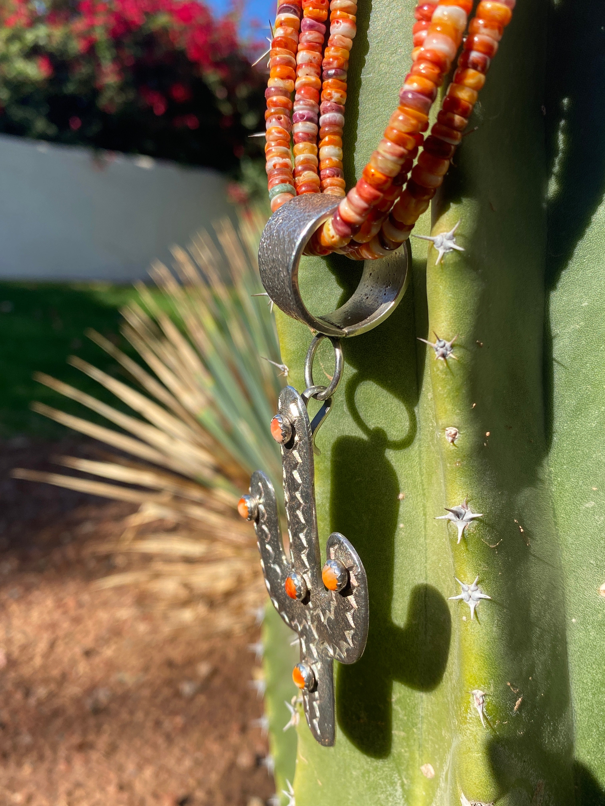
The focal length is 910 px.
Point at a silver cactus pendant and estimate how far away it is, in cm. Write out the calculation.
Pixel: (304, 574)
Endpoints: (281, 390), (333, 741)
Span in pixels = sqrt((333 - 281)^2 + (741 - 390)^2) = 355 px
True span: about 6.4 cm
Depth = focal length * true span / span in pixels = 910 * 6.4 / 355 = 16.4 cm
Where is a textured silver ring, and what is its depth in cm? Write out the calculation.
Pixel: (287, 263)
Endpoints: (264, 227), (389, 314)
Span in pixels = sqrt((389 - 264)^2 + (314 - 227)^2) = 152 px
True span: about 2.5 cm
Depth = focal length * true span / span in pixels = 910 * 2.5 / 152 = 15.0 cm
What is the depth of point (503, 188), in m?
0.146
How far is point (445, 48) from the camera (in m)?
0.132
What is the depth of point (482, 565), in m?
0.151
